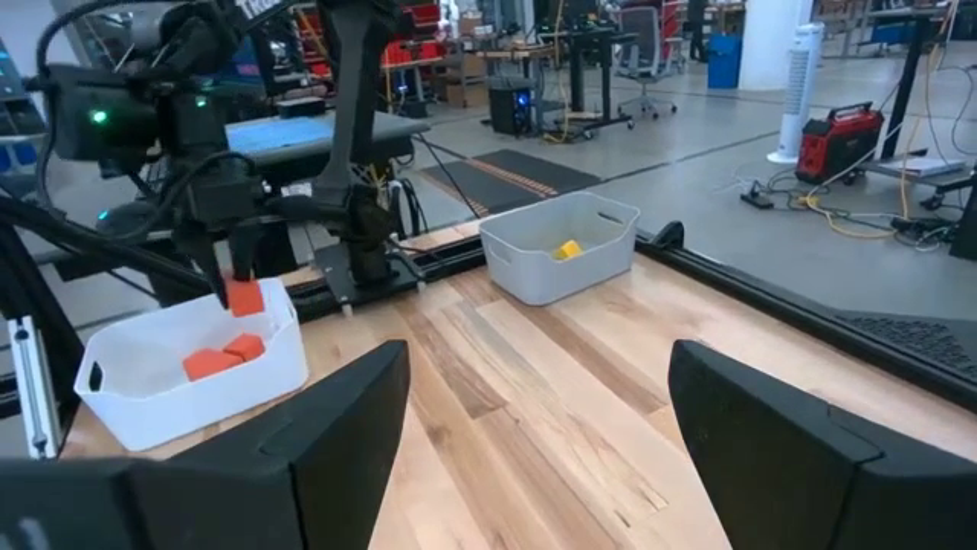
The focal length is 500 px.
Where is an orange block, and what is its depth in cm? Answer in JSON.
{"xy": [208, 361], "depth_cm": 54.0}
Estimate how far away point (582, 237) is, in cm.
78.3
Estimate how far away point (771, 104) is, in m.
5.055
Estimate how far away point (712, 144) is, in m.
4.127
